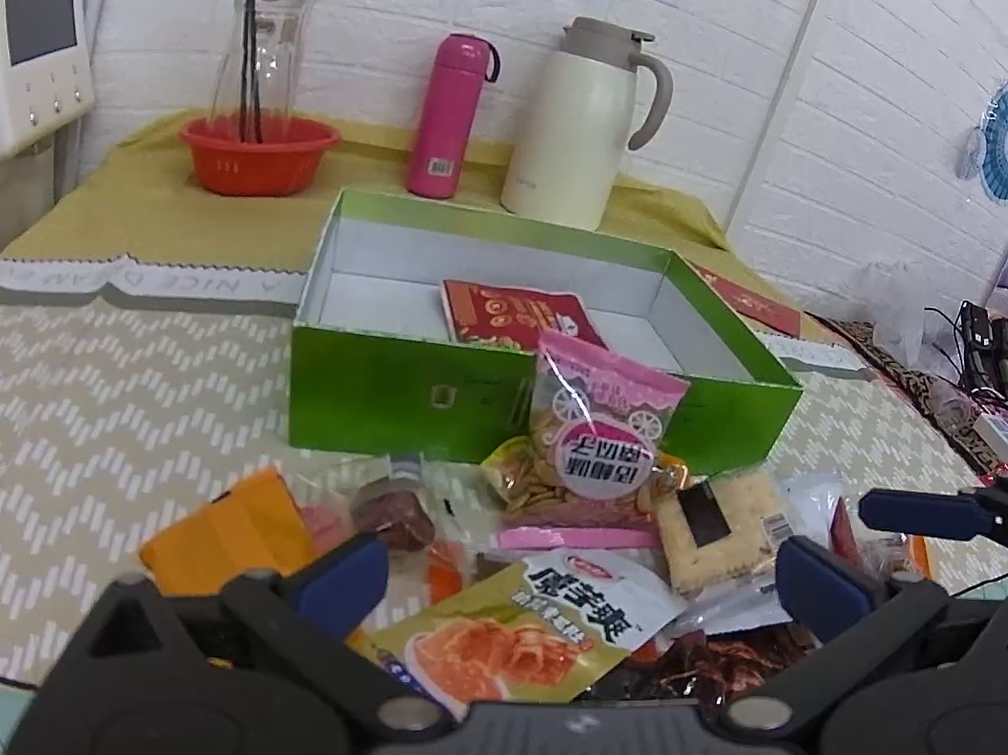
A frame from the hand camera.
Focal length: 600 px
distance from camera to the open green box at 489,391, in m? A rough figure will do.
0.28 m

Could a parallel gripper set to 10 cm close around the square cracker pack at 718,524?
yes

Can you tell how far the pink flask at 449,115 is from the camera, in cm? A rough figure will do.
62 cm

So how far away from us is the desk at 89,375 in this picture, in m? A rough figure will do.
0.25 m

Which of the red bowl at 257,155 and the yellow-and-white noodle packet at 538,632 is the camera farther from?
the red bowl

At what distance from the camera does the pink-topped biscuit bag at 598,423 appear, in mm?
263 mm

